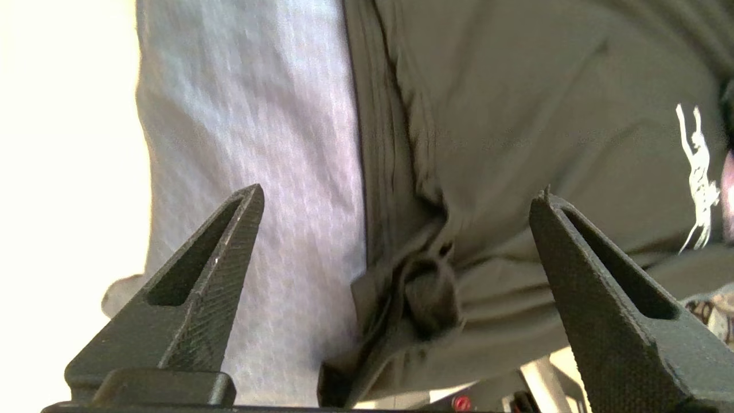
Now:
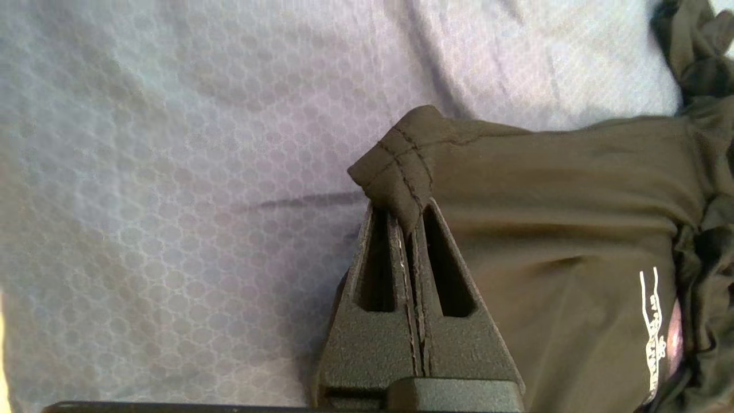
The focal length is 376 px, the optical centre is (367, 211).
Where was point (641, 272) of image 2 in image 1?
[678, 105]
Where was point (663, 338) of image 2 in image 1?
[715, 184]
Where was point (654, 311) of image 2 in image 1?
[696, 148]
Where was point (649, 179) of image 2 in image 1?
[678, 17]
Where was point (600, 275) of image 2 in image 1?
[621, 86]
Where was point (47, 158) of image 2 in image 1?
out of view
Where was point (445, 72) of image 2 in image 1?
out of view
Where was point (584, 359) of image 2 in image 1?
[605, 151]
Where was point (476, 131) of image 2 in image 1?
out of view
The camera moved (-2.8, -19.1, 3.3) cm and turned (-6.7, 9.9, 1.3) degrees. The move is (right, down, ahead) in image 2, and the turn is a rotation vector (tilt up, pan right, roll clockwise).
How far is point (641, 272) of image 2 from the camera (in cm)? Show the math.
In image 1: (678, 105)
Lens distortion: small
Without the rotation = (678, 105) rotated by (6.7, -9.9, -1.3) degrees = (588, 65)
Parallax in y = 65 - 272 = -207 px
Pixels from centre = 65 - 211 = -146 px
Depth = (focal length × move down - pixels from centre × move ahead) / parallax = (376 × (-19.1) - (-146) × 3.3) / (-207) = (-7181.6 - (-481.8)) / (-207) = -6699.8 / (-207) = 32.4 cm
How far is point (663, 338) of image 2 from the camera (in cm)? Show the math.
In image 1: (715, 184)
Lens distortion: small
Without the rotation = (715, 184) rotated by (6.7, -9.9, -1.3) degrees = (613, 139)
Parallax in y = 139 - 338 = -199 px
Pixels from centre = 139 - 211 = -72 px
Depth = (focal length × move down - pixels from centre × move ahead) / parallax = (376 × (-19.1) - (-72) × 3.3) / (-199) = (-7181.6 - (-237.6)) / (-199) = -6944 / (-199) = 34.9 cm
